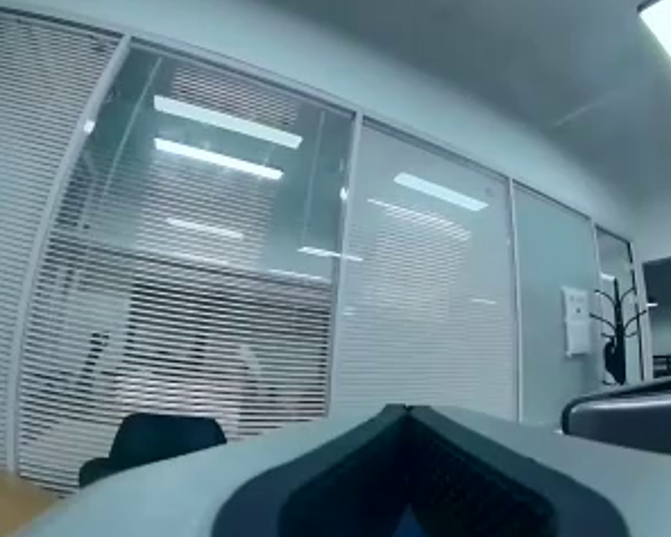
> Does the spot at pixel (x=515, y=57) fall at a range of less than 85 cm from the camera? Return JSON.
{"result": false}
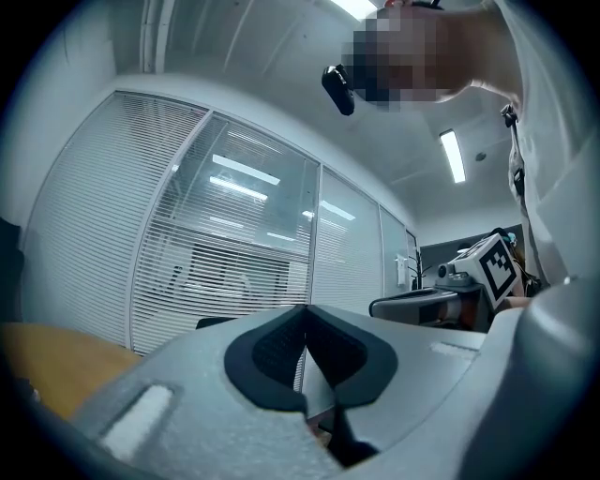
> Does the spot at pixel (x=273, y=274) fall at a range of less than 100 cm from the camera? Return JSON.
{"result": true}
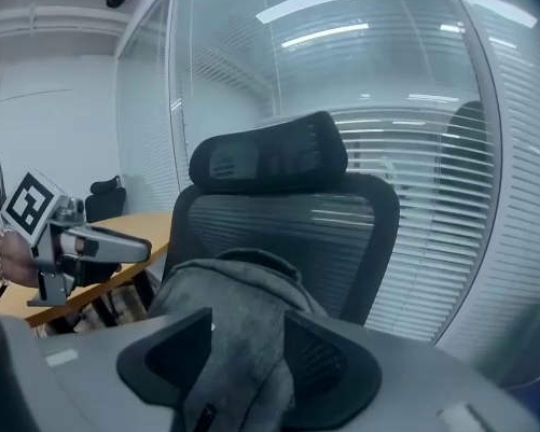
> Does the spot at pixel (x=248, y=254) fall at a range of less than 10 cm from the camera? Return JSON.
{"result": false}
